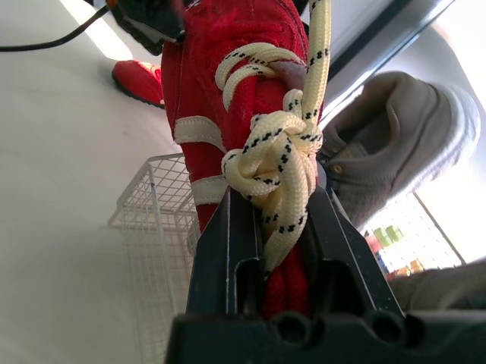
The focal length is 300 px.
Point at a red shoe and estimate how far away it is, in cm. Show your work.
Location: (139, 79)
Opposite edges: (135, 98), (147, 62)
Apparent size = √((147 - 135)² + (98 - 62)²) = 38 px
Real size ≈ 5.9 cm
Depth = focal length × real size / apparent size = 300 × 5.9 / 38 = 46.6 cm
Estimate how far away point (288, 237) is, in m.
0.063
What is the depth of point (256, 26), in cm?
10.7
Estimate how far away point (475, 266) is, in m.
0.191
